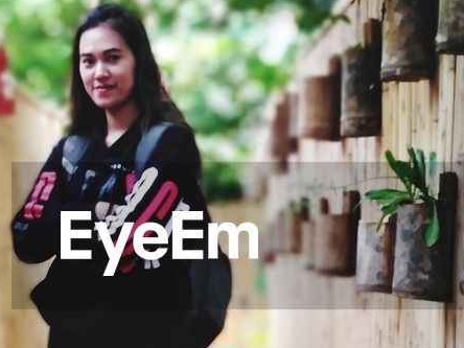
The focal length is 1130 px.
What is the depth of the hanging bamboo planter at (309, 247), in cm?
439.8
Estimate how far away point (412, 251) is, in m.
2.176
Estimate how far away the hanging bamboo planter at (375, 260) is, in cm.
256.2
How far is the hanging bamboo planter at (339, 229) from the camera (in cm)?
348.8
